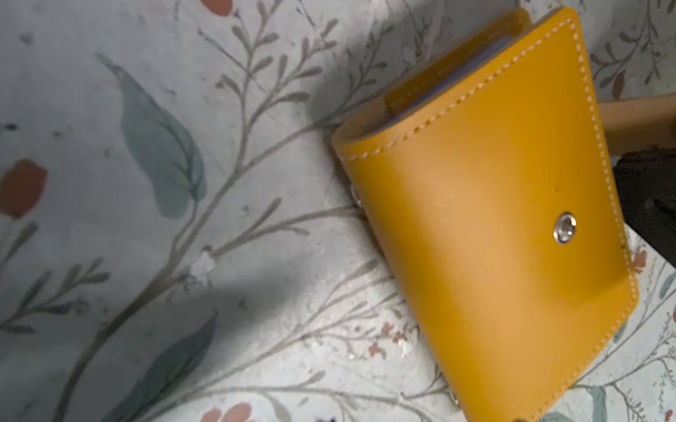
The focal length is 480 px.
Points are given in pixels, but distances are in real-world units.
straight-line distance the point at (485, 346) to the point at (426, 202): 4.6 centimetres.
shallower of the point at (485, 346) and the point at (149, 151): The point at (149, 151).
d(the point at (149, 151), the point at (308, 105)): 3.6 centimetres.
distance from camera to the point at (148, 207): 10.6 centimetres.
the point at (426, 202) depth estimate: 11.1 centimetres.
the point at (514, 158) to the point at (379, 156) straight line: 3.7 centimetres.
